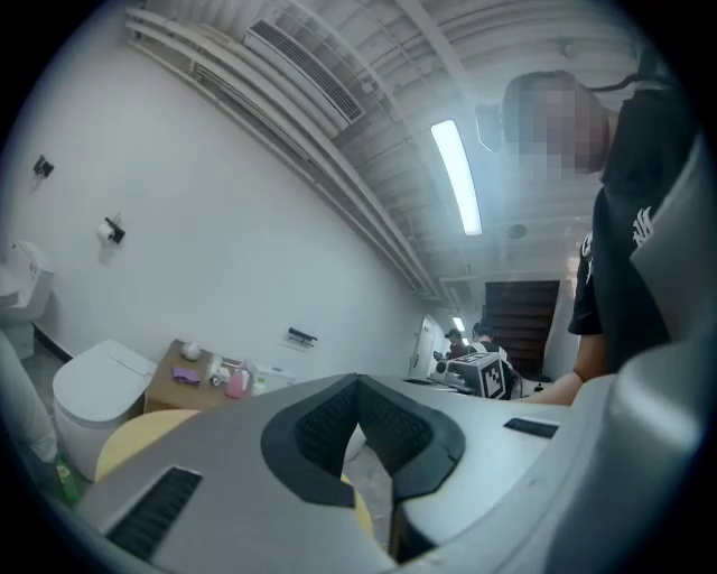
Operator: How much distance separates the camera from the surface at [313, 185] in metres? A rough figure will do.
Robot: 1.6 m from the camera.
Operator: Which is more close to camera, the surface at [437, 333] or the surface at [504, 325]?
Robot: It looks like the surface at [504, 325] is nearer.
Operator: Guess how far the surface at [360, 268] is from the lens. (Unit: metres) A rough figure will do.
Robot: 2.1 m or so.
Operator: For this image, determine the depth of the surface at [215, 270]. (Unit: metres) A rough figure will do.
Robot: Maybe 1.0 m.
Operator: Would you say the surface at [219, 341] or the surface at [440, 334] is farther from the camera?
Robot: The surface at [440, 334].
